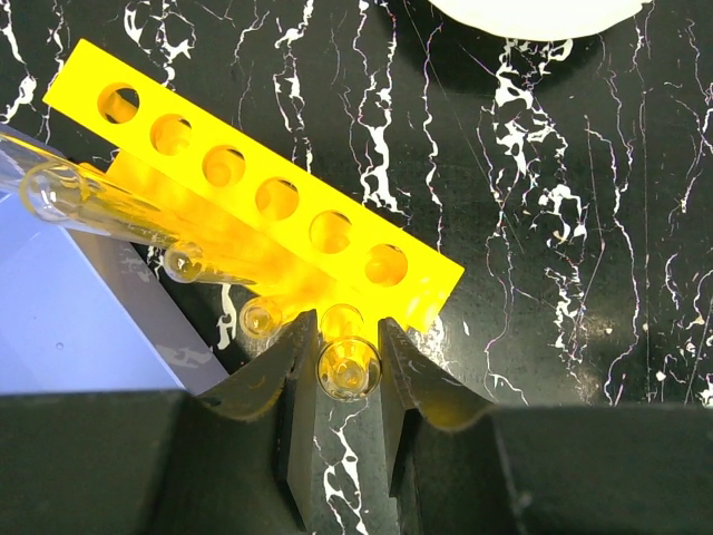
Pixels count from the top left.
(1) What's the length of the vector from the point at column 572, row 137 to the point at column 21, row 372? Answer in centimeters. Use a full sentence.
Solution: The direct distance between the point at column 572, row 137 and the point at column 21, row 372 works out to 42.3 cm.
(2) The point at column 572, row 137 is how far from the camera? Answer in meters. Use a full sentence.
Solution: The distance from the camera to the point at column 572, row 137 is 0.313 m.
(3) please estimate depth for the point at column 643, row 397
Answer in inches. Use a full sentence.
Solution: Seen from the camera, the point at column 643, row 397 lies at a depth of 12.0 in.
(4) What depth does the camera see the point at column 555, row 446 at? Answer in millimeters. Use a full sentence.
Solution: Along the camera's viewing axis, the point at column 555, row 446 is 32 mm out.
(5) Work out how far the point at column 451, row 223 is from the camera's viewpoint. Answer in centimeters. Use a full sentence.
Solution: Measured from the camera, the point at column 451, row 223 is 30.9 cm away.
